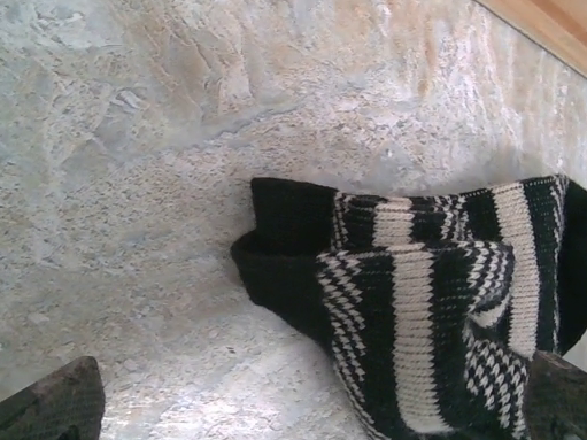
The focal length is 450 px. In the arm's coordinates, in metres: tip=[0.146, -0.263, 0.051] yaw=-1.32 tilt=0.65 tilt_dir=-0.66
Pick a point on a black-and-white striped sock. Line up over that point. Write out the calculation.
Black-and-white striped sock: pixel (437, 303)
Where the gripper would land: (234, 322)
Offset right in the picture ≈ 0.036 m
Offset up in the picture ≈ 0.011 m
Picture right, in the arm's axes = (cos(yaw), sin(yaw)) = (cos(-1.32), sin(-1.32)) = (0.248, -0.969)
Picture up, in the arm's axes = (-sin(yaw), cos(yaw)) = (0.969, 0.248)
Move = offset right × picture right + offset up × picture up = 0.036 × (0.248, -0.969) + 0.011 × (0.969, 0.248) = (0.020, -0.032) m
Goal = tip + move = (0.146, -0.263) + (0.020, -0.032) = (0.166, -0.295) m
Distance to move = √(0.020² + (-0.032)²) = 0.038 m
Lined up before moving (within 0.02 m)? 0.038 ≥ 0.02, so no
